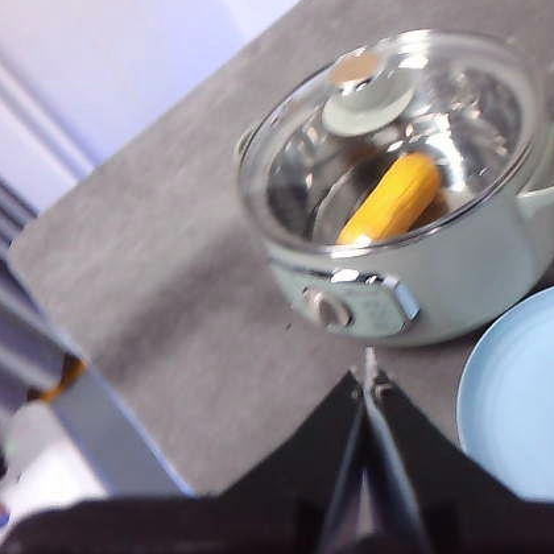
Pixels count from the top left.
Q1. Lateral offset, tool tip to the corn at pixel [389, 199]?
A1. Right 0.8 inches.

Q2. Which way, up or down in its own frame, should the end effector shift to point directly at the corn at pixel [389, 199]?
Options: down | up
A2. down

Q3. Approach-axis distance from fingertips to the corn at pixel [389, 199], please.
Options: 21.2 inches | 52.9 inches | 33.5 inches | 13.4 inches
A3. 13.4 inches

